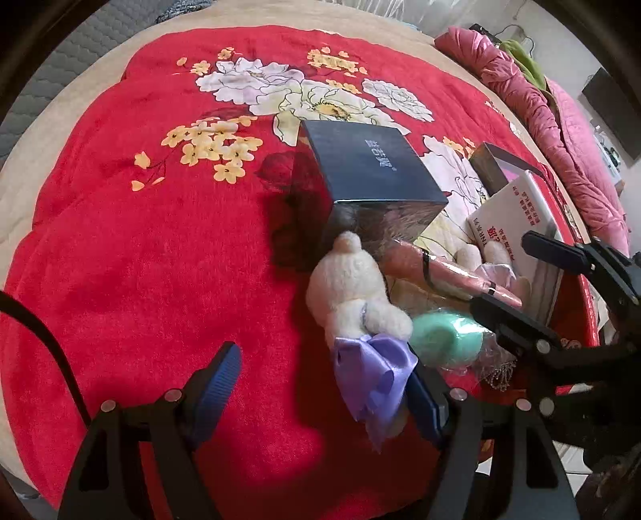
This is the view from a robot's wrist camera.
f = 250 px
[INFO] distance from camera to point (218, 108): 8 inches
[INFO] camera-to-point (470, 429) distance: 2 inches
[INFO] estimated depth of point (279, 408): 5 inches
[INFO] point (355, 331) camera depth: 4 inches
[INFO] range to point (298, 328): 6 inches
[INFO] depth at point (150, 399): 4 inches
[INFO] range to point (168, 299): 5 inches
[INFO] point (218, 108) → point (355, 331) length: 10 inches
